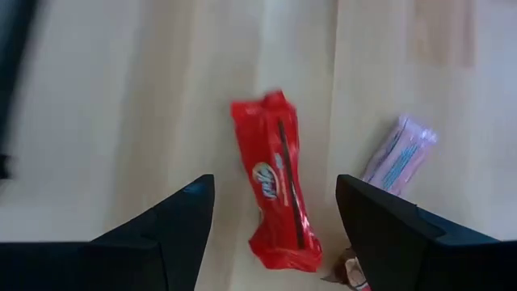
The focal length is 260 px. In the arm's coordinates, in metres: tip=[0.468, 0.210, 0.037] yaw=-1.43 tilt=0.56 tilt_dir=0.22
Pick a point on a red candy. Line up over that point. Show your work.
Red candy: pixel (278, 191)
Where the gripper would land: (282, 192)
Gap right in the picture: about -0.002 m
Gap up in the picture: about 0.000 m
Picture right, in the arm's axes = (cos(yaw), sin(yaw)) = (cos(-1.43), sin(-1.43)) = (0.140, -0.990)
Picture up, in the arm's axes = (-sin(yaw), cos(yaw)) = (0.990, 0.140)
Move = gap right * picture right + gap up * picture up = -0.002 * (0.140, -0.990) + 0.000 * (0.990, 0.140) = (0.000, 0.002) m
Goal = tip + move = (0.468, 0.210) + (0.000, 0.002) = (0.468, 0.212) m
Length of the move = sqrt(0.000^2 + 0.002^2) = 0.002 m
Already lined up (within 0.02 m)? 0.002 < 0.02, so yes
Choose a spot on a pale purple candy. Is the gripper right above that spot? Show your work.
Pale purple candy: pixel (401, 153)
Where the gripper would land: (282, 192)
Gap right in the picture: about 0.063 m
Gap up in the picture: about 0.020 m
Picture right, in the arm's axes = (cos(yaw), sin(yaw)) = (cos(-1.43), sin(-1.43)) = (0.140, -0.990)
Picture up, in the arm's axes = (-sin(yaw), cos(yaw)) = (0.990, 0.140)
Move = gap right * picture right + gap up * picture up = 0.063 * (0.140, -0.990) + 0.020 * (0.990, 0.140) = (0.029, -0.060) m
Goal = tip + move = (0.468, 0.210) + (0.029, -0.060) = (0.497, 0.150) m
Length of the move = sqrt(0.029^2 + (-0.060)^2) = 0.067 m
Lined up (within 0.02 m)? 0.067 >= 0.02, so no
